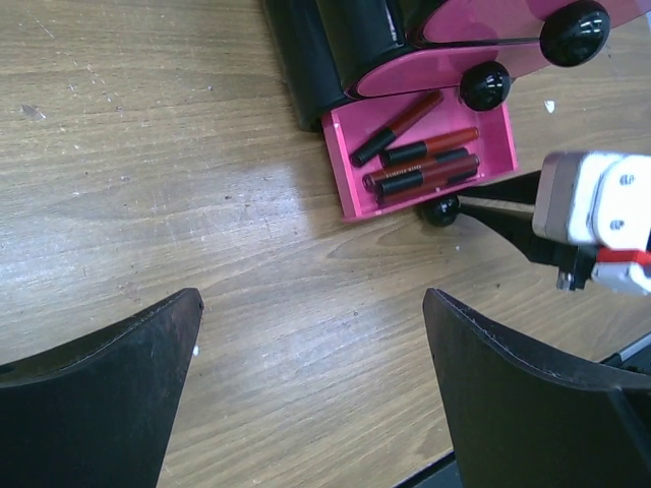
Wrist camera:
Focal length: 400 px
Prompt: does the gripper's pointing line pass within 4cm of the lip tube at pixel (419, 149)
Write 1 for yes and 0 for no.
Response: 0

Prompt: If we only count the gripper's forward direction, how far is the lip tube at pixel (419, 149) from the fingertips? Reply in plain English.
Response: The remaining forward travel before the fingers are even with the lip tube at pixel (419, 149) is 17.3cm.

